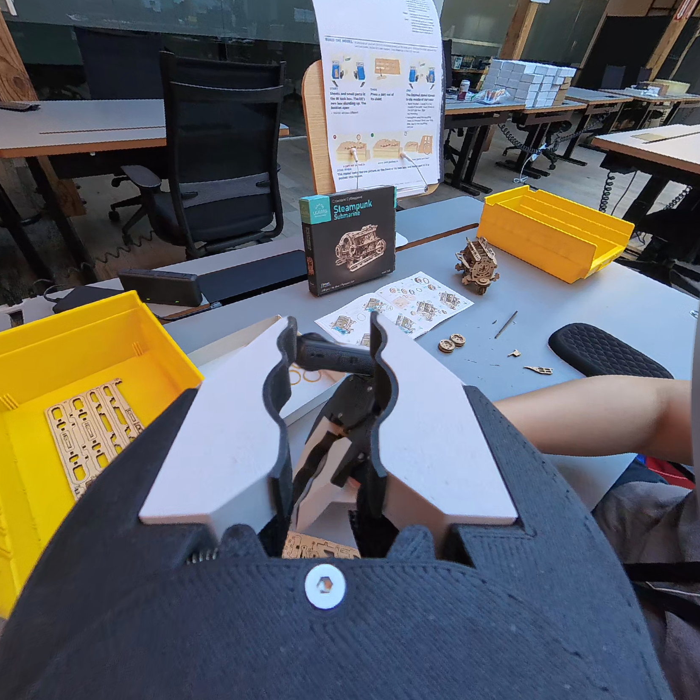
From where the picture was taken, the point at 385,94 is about 64.0 cm away.
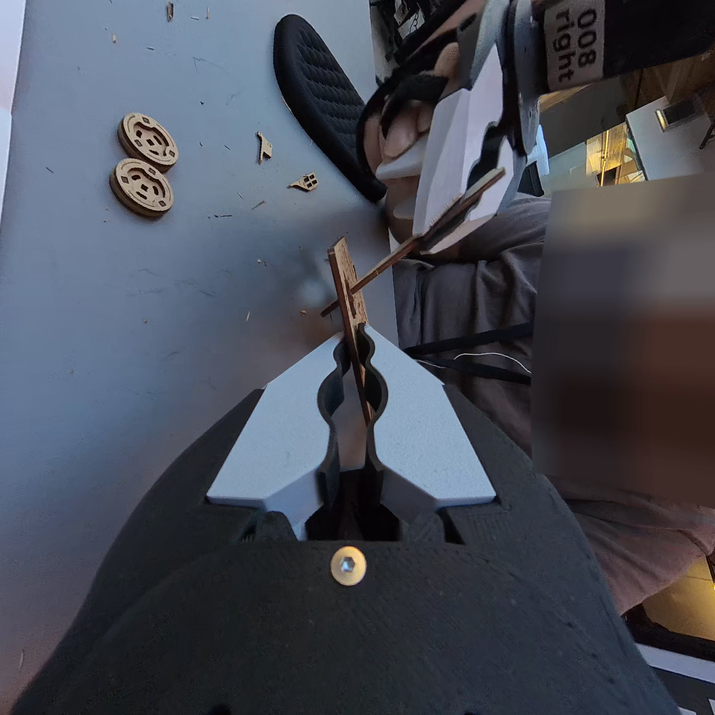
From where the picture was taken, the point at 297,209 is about 26.4 cm away.
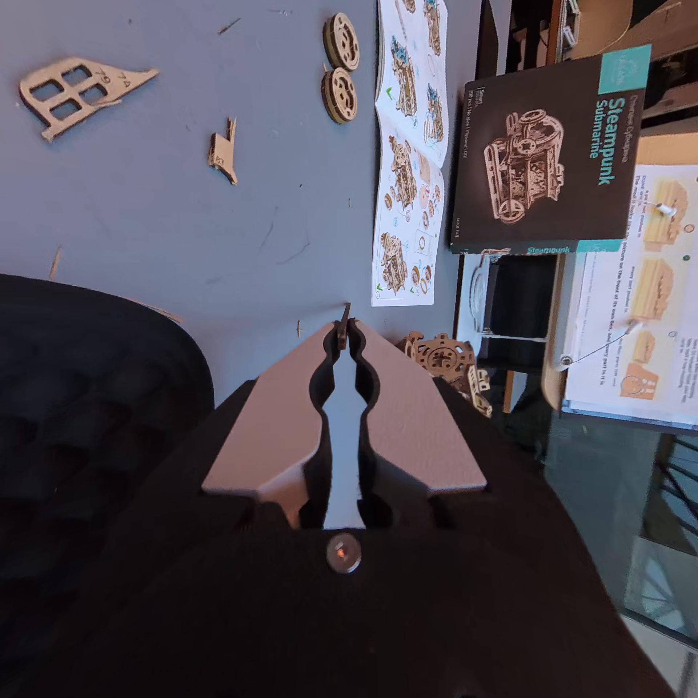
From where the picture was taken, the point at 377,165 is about 23.4 cm away.
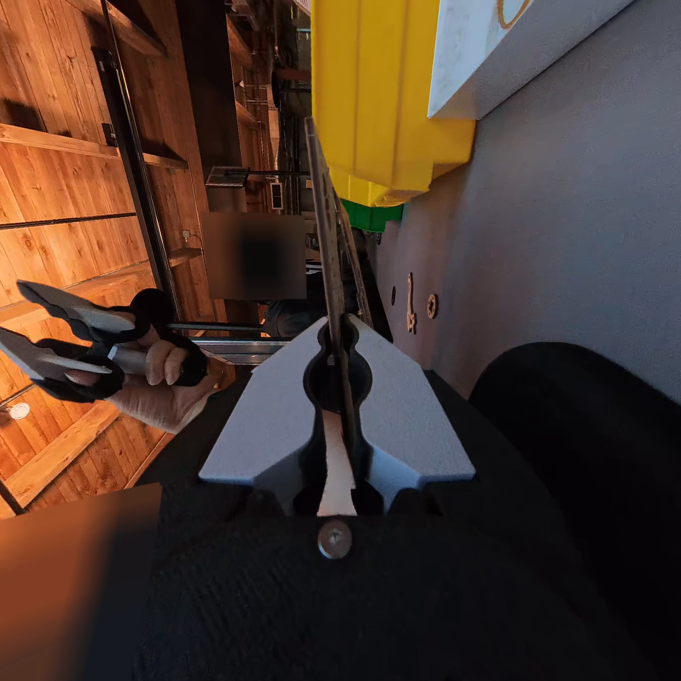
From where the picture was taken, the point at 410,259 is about 36.9 cm away.
